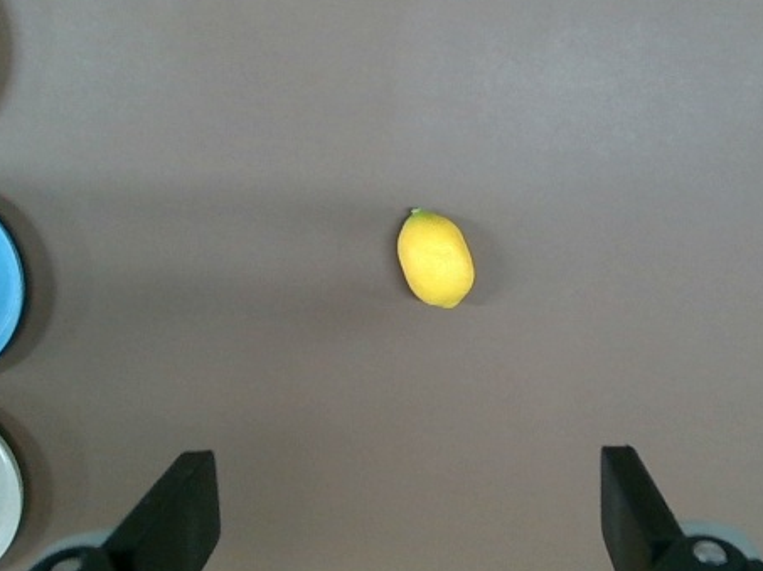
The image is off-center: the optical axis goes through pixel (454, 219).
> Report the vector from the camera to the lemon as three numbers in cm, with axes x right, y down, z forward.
(-1.7, 2.5, 55.1)
